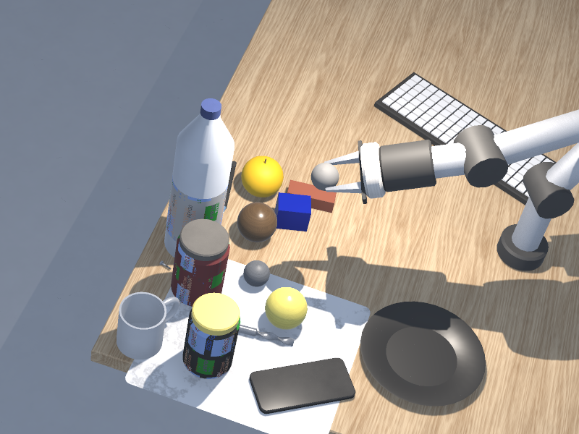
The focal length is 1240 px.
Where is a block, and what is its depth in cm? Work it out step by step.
Position in the image: (293, 211)
Edge pixels: (274, 210), (310, 213)
Size in the image = √((310 - 274)² + (213 - 210)²) = 36 px
Physical size ≈ 6.1 cm
Depth = focal length · physical size / size in the image = 1240 · 6.1 / 36 = 210.1 cm
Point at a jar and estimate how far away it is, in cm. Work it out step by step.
Position in the image: (200, 260)
Edge pixels: (174, 258), (226, 267)
Size in the image = √((226 - 174)² + (267 - 258)²) = 53 px
Physical size ≈ 8.0 cm
Depth = focal length · physical size / size in the image = 1240 · 8.0 / 53 = 187.2 cm
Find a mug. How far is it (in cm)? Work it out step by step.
Position in the image: (143, 324)
Edge pixels: (141, 359), (151, 294)
Size in the image = √((151 - 141)² + (359 - 294)²) = 66 px
Physical size ≈ 9.9 cm
Depth = focal length · physical size / size in the image = 1240 · 9.9 / 66 = 186.0 cm
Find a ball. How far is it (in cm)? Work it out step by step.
Position in the image: (256, 273)
Edge pixels: (243, 273), (269, 273)
Size in the image = 269 - 243 = 26 px
Physical size ≈ 4.2 cm
Depth = focal length · physical size / size in the image = 1240 · 4.2 / 26 = 200.3 cm
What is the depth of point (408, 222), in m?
2.158
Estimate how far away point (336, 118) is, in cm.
230.9
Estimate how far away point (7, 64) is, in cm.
347.1
